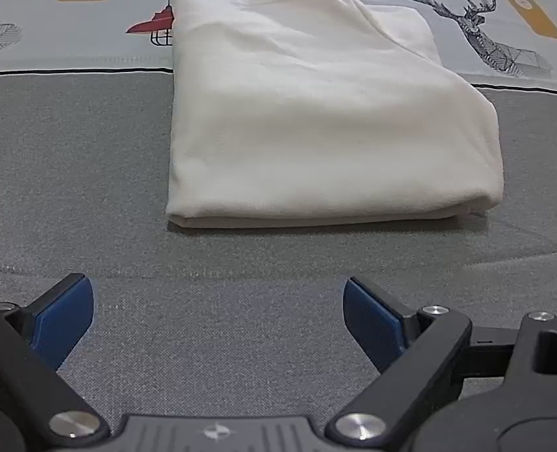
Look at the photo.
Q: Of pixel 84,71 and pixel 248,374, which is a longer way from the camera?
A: Pixel 84,71, it's more distant.
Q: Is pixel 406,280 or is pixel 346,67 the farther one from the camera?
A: pixel 346,67
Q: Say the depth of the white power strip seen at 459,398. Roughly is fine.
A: I'd need a view that shows the white power strip, and this one doesn't.
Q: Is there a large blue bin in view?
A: no
